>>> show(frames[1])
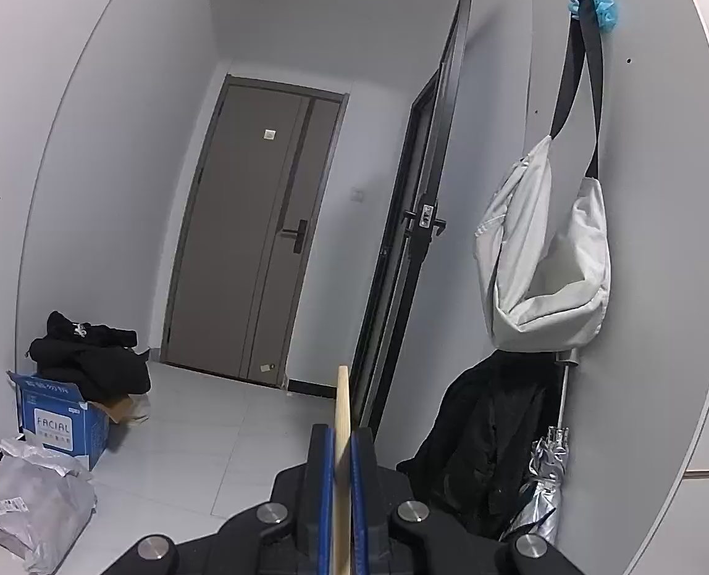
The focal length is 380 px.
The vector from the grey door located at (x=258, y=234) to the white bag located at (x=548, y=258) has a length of 2100 mm.
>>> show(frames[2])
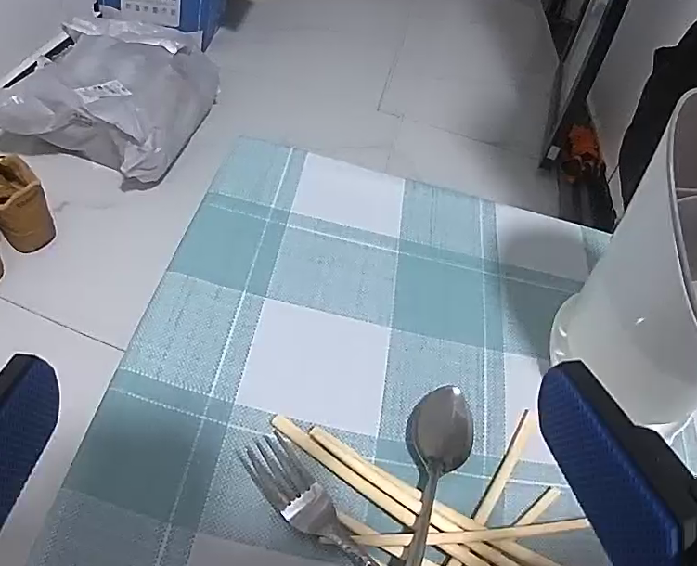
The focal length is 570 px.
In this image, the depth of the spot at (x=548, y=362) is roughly 341 mm.
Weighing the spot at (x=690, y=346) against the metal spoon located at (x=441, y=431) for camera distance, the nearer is the spot at (x=690, y=346).
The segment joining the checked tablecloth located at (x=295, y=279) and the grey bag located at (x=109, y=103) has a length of 711 mm.
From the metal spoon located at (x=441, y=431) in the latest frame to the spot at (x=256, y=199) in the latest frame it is 195 mm.
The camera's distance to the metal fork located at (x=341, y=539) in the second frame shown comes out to 248 mm.
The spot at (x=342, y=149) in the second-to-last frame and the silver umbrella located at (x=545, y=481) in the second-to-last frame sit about 2338 mm from each other.
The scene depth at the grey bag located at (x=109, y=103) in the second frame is 871 mm.
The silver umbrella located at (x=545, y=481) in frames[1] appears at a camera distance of 400 mm.
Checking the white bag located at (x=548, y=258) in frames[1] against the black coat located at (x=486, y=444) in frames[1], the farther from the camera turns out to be the white bag.
